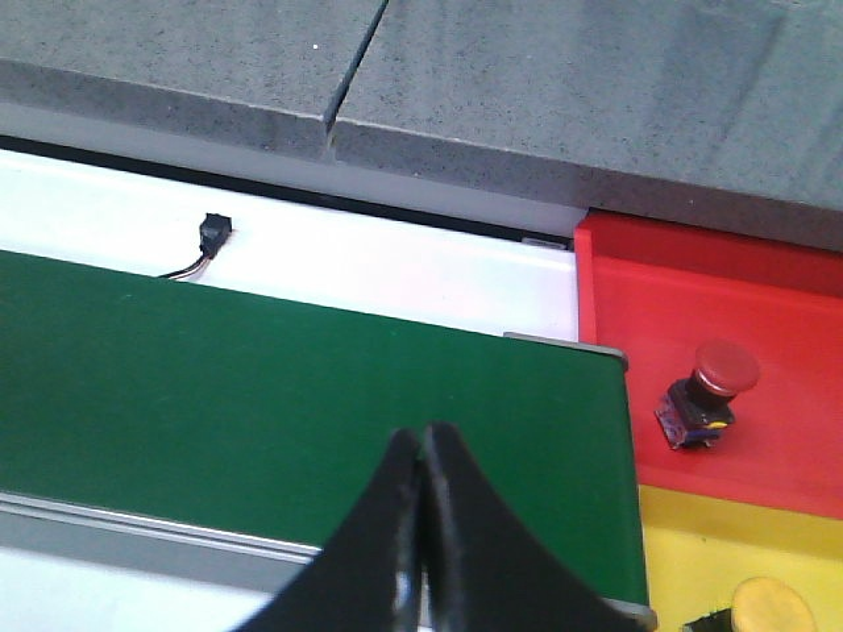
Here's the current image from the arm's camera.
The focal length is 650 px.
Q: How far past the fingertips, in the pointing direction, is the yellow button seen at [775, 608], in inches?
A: 5.2 inches
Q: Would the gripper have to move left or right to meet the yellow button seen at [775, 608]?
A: Right
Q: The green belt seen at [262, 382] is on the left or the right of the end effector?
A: Left
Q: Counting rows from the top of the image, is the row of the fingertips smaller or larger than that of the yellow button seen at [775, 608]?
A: Smaller
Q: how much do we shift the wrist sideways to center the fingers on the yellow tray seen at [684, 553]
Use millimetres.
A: Right by 155 millimetres
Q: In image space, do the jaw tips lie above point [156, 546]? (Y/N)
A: Y
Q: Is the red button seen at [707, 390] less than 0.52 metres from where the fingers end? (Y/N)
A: Y
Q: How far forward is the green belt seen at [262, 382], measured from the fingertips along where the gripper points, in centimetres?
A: 22.2 centimetres
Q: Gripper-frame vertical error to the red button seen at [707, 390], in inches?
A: Down by 4.8 inches
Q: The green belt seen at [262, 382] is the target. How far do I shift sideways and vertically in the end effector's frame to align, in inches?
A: Left by 3.6 inches and down by 3.8 inches
